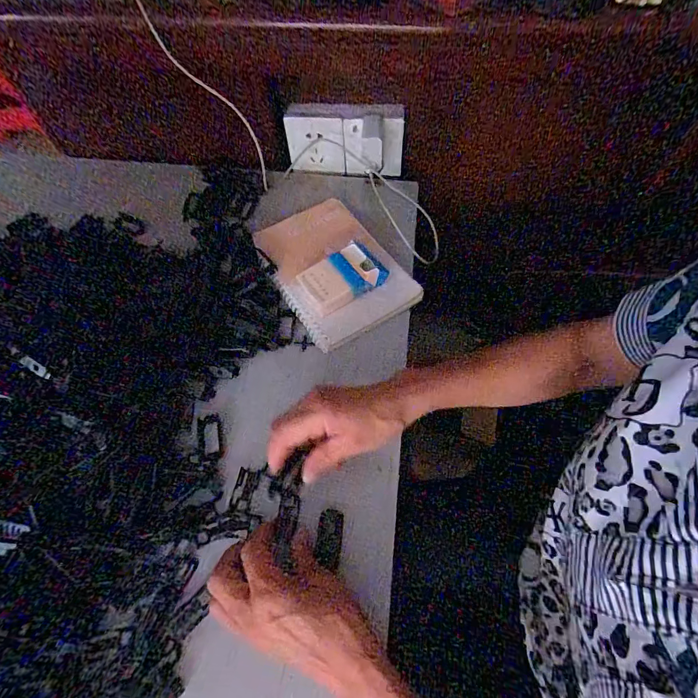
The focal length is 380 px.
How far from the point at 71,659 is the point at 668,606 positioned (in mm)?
397

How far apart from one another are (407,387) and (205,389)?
217 millimetres

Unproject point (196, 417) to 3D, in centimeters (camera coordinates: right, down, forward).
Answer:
(-15.9, 7.2, 39.6)

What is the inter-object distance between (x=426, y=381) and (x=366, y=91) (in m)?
0.416

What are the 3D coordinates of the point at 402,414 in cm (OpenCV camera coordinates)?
(4.6, 5.6, 32.7)

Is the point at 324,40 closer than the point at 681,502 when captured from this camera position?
No

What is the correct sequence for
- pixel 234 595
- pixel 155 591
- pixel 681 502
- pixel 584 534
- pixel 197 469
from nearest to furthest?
pixel 681 502
pixel 584 534
pixel 234 595
pixel 155 591
pixel 197 469

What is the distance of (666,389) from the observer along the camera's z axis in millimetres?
225

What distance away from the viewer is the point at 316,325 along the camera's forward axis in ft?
1.442

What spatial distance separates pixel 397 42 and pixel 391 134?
147 mm

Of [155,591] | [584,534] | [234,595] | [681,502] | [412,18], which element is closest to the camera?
[681,502]

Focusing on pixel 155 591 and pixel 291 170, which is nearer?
pixel 155 591

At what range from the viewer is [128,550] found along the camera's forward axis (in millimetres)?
325

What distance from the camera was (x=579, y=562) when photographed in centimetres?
24.4

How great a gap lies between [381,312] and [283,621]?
12.21 inches

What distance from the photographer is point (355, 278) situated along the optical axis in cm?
45.2

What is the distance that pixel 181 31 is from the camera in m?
0.520

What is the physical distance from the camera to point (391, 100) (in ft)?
1.729

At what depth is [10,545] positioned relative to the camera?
0.296m

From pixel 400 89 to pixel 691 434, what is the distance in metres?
0.500

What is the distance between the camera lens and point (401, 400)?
333 millimetres

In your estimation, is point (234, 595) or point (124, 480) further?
point (124, 480)

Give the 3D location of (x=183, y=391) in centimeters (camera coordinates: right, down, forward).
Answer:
(-17.4, 4.5, 39.9)
